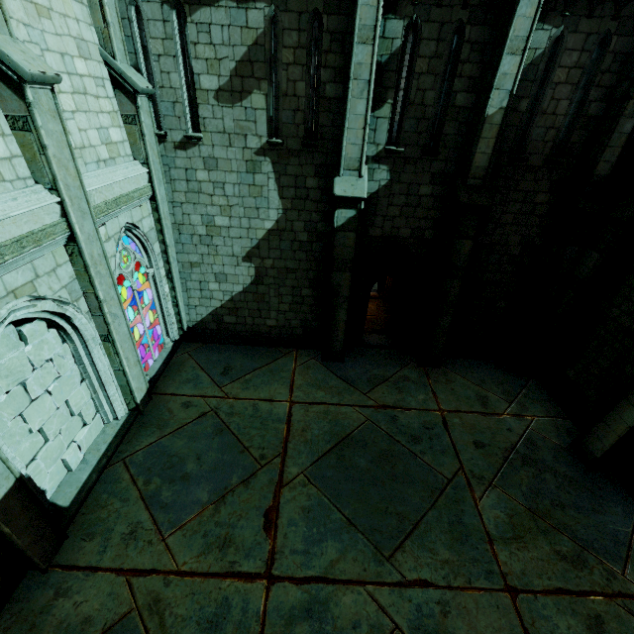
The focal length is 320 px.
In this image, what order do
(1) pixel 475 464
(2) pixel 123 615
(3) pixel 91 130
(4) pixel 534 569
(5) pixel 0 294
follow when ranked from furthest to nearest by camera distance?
(1) pixel 475 464 → (3) pixel 91 130 → (4) pixel 534 569 → (2) pixel 123 615 → (5) pixel 0 294

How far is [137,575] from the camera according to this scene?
5.50m

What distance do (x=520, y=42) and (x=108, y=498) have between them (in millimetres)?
12824

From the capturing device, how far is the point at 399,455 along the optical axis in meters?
7.75

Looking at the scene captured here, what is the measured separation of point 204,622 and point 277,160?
380 inches

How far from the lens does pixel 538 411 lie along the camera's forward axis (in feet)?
30.2

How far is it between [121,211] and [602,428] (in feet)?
40.5

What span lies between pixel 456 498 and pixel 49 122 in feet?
33.7

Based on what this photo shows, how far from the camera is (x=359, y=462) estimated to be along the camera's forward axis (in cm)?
753

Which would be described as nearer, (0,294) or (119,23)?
(0,294)

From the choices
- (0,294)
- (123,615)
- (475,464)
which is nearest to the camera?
(0,294)

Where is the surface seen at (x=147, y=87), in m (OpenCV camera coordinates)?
(-3.91, -5.28, 7.30)

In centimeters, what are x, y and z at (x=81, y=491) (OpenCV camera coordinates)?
(-482, 358, 649)

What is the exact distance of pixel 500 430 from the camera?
8547 mm

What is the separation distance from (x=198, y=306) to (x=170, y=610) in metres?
7.61

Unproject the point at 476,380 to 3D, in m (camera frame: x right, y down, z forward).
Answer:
(5.12, 2.04, 10.14)

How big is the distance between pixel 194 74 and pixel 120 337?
6381 mm

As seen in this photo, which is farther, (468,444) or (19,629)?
(468,444)

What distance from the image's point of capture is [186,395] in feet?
29.3

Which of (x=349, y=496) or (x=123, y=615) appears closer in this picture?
(x=123, y=615)

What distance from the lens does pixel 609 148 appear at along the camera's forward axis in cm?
769

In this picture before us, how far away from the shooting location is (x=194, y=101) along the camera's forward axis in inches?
305

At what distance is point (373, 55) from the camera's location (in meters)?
6.83
